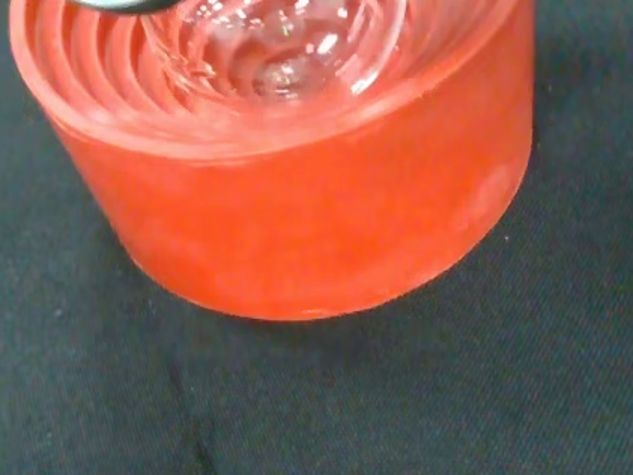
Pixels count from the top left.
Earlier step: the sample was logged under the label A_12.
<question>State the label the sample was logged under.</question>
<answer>A_12</answer>
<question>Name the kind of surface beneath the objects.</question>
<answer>Dark, black-looking fabric</answer>
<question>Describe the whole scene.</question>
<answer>A round red holder with ridged, stepped rings inside it sits on a dark cloth. A clear, shiny, rounded object rests in its hollow. Part of a pale, dark-edged object shows at the top edge of the photo.</answer>
<question>depth from camera for the point at (593, 63)
Reply in plain English.</question>
<answer>Depth: 20.4 cm.</answer>
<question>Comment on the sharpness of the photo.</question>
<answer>Somewhat soft and slightly blurry</answer>
